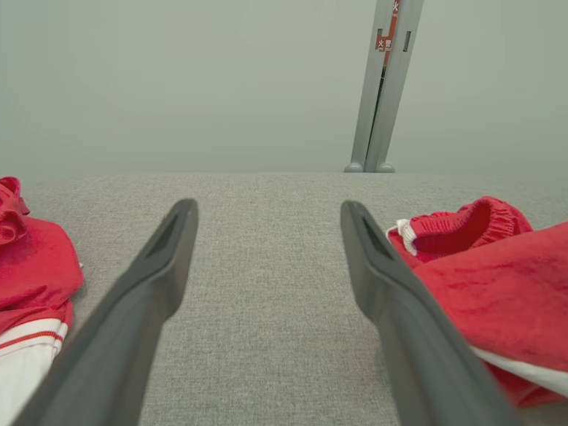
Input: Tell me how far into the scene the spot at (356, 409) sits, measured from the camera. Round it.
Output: 20 cm
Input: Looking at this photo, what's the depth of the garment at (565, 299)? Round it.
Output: 18 cm
